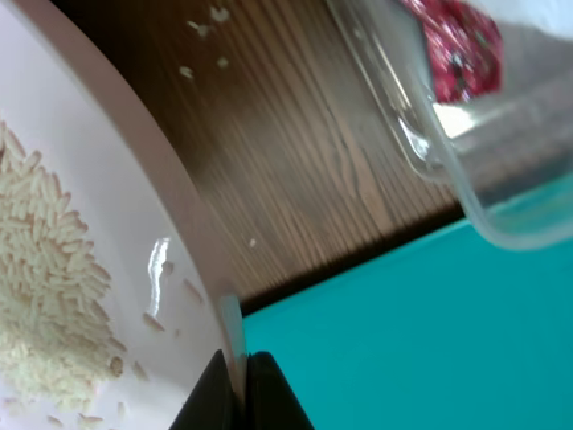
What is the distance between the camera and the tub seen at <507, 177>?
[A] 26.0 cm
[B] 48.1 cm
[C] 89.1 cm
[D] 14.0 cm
A

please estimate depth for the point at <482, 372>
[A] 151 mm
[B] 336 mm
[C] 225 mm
B

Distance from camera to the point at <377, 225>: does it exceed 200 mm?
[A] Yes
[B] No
A

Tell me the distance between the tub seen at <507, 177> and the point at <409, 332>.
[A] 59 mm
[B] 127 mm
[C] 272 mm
B

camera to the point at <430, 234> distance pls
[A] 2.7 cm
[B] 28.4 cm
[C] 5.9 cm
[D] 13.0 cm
B

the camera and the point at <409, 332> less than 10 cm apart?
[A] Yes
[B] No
B

